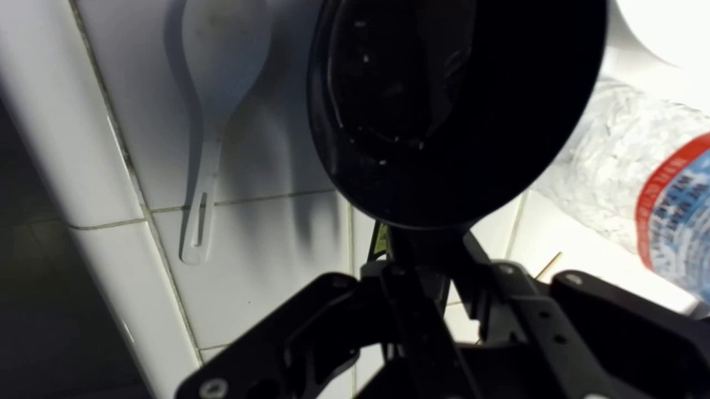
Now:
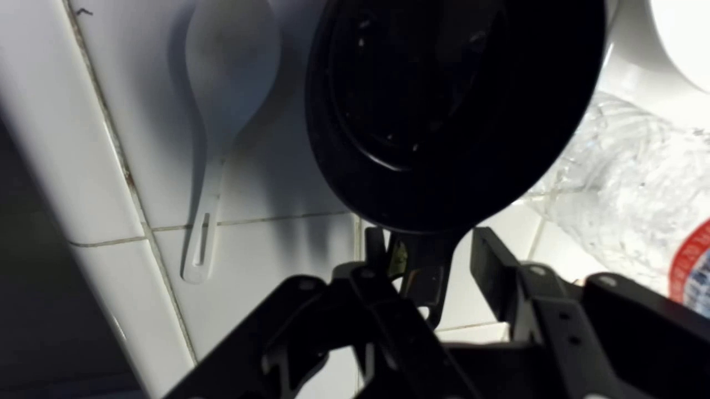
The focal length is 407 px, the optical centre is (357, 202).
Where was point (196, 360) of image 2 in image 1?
[197, 345]
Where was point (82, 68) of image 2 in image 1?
[82, 51]
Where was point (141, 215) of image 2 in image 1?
[140, 197]
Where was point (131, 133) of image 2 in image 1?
[130, 115]
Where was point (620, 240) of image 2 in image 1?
[594, 195]
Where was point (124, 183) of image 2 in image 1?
[123, 165]
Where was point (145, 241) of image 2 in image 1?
[144, 223]
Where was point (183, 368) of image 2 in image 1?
[186, 353]
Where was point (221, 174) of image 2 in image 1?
[217, 153]
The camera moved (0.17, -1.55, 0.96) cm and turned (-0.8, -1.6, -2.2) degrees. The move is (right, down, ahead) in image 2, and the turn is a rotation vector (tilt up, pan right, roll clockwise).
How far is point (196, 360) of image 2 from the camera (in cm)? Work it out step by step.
Match in image 1: (197, 345)
Lens distortion: small
With the camera's turn undone = (197, 345) rotated by (0.8, 1.6, 2.2) degrees = (206, 331)
Shift in y = 331 - 360 = -29 px
Pixels from centre = 331 - 202 = 129 px
Depth = (focal length * move down - pixels from centre * move ahead) / shift = (407 * (-1.55) - 129 * 0.96) / (-29) = (-630.85 - 123.84) / (-29) = -754.69 / (-29) = 26.0 cm
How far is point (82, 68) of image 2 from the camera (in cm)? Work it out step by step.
Match in image 1: (82, 51)
Lens distortion: small
With the camera's turn undone = (82, 51) rotated by (0.8, 1.6, 2.2) degrees = (103, 37)
Shift in y = 37 - 68 = -31 px
Pixels from centre = 37 - 202 = -165 px
Depth = (focal length * move down - pixels from centre * move ahead) / shift = (407 * (-1.55) - (-165) * 0.96) / (-31) = (-630.85 - (-158.4)) / (-31) = -472.45 / (-31) = 15.2 cm
